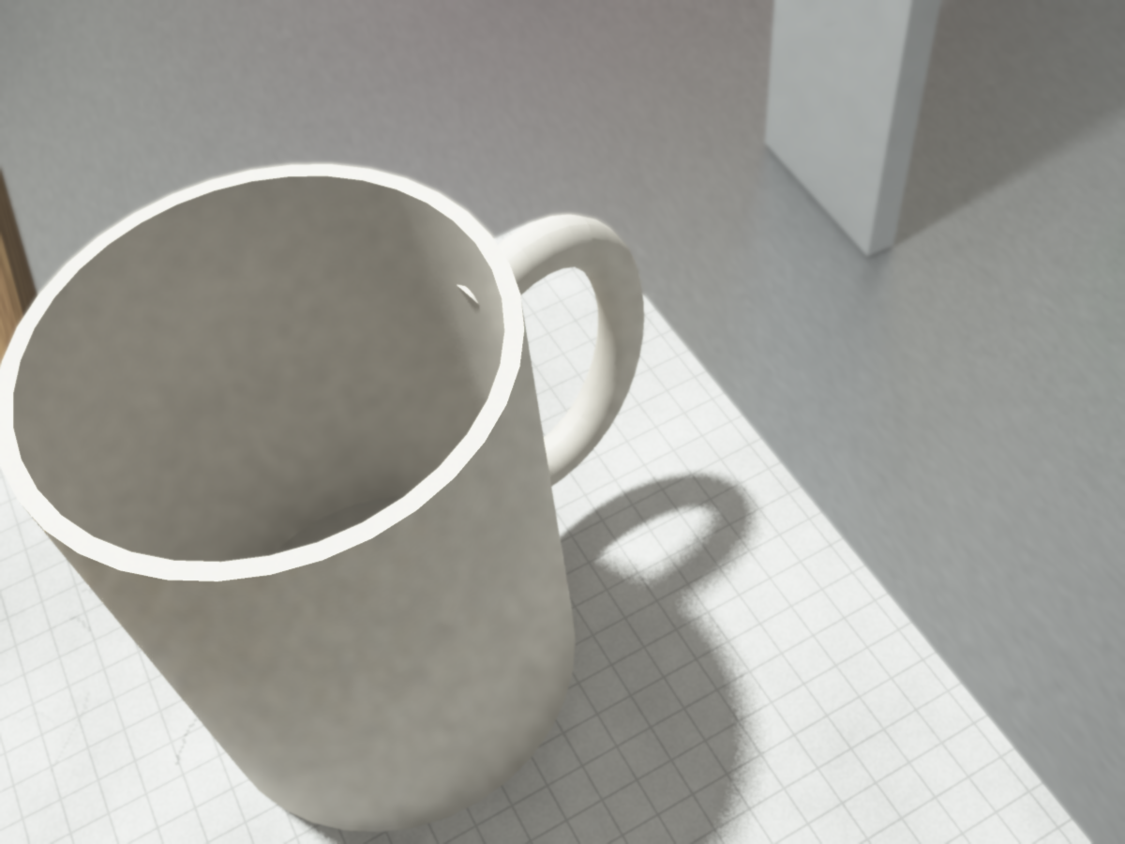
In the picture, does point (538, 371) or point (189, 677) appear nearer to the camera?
point (189, 677)

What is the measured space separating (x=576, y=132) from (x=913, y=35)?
587mm

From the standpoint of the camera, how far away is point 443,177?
5.717ft

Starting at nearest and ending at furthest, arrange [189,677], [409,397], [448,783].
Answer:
[189,677] → [448,783] → [409,397]

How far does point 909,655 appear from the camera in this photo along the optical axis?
0.266 meters

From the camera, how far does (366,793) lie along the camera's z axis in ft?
0.769

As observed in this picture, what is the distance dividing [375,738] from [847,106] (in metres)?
1.390

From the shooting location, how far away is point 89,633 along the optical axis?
0.286 meters

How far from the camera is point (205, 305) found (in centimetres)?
23.0

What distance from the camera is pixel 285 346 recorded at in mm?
247

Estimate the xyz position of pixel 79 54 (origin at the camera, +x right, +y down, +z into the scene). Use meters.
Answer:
(-0.790, -0.600, 1.988)

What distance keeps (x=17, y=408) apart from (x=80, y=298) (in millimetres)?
26

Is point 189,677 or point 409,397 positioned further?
point 409,397

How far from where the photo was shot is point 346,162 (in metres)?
1.779

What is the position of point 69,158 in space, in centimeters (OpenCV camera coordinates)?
(-74.3, -39.7, 183.5)

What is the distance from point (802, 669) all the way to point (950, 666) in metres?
1.058

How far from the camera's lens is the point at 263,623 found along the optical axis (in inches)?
6.94

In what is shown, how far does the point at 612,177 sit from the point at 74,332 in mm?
1550

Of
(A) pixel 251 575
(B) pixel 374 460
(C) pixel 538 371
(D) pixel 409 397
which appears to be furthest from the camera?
(C) pixel 538 371

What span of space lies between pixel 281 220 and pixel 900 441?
127.4cm

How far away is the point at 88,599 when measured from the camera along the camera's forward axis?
291 millimetres

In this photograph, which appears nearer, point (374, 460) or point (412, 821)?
point (412, 821)

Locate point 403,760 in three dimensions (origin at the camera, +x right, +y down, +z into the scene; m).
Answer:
(-0.029, 0.062, 0.225)
